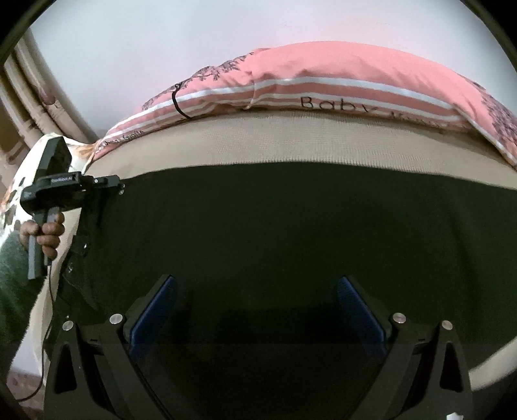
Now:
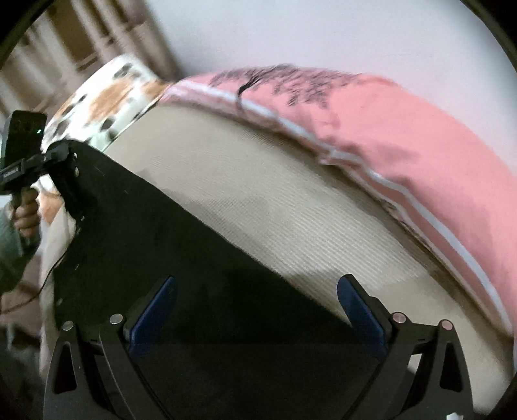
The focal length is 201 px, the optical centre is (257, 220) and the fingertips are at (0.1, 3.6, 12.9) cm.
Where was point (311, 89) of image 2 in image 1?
[224, 68]
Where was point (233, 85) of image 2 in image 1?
[165, 95]
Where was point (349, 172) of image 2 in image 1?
[270, 100]
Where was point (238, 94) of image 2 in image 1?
[172, 98]
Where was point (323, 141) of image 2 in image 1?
[246, 85]
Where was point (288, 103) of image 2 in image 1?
[213, 79]
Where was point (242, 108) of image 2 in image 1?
[178, 106]
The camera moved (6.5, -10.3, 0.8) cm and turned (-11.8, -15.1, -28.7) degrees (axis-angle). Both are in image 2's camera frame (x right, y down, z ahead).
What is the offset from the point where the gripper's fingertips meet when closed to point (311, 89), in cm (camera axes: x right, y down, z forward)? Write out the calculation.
Same point in image 1: (224, 68)
Lens distortion: too large to triangulate
Depth by eye ~ 13.6 cm
Right of the camera ~ 4.4 cm
Down from the camera ~ -10.8 cm
From the fingertips = (right, down, depth) - fingertips = (4.4, -10.8, 13.6) - (0.1, 3.6, 12.9) = (4.3, -14.4, 0.7) cm
Between the fingers? no
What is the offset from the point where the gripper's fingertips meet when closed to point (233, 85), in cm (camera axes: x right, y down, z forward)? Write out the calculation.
Same point in image 1: (165, 95)
Lens distortion: too large to triangulate
Depth by eye ~ 19.2 cm
Right of the camera ~ -2.8 cm
Down from the camera ~ -15.6 cm
From the fingertips = (right, down, depth) - fingertips = (-2.8, -15.6, 19.2) - (0.1, 3.6, 12.9) = (-2.9, -19.2, 6.3) cm
Between the fingers? no
